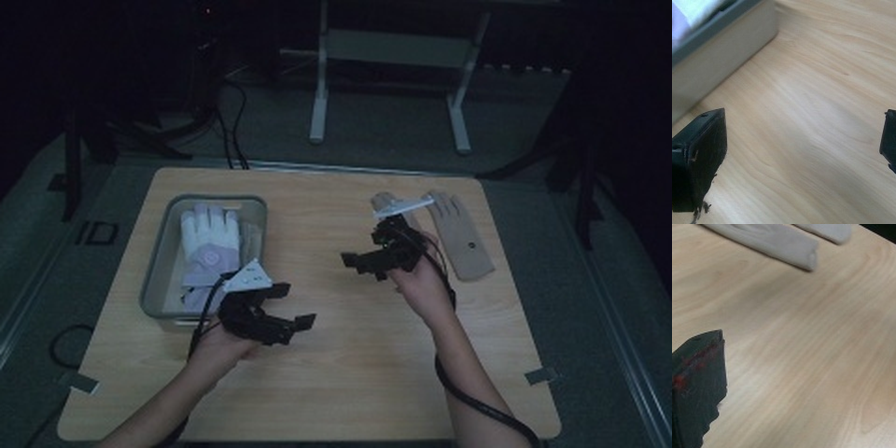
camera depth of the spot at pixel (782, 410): 206 mm
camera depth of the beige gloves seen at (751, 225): 367 mm
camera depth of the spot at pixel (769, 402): 208 mm
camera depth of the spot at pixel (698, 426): 71 mm
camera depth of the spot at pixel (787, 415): 204 mm
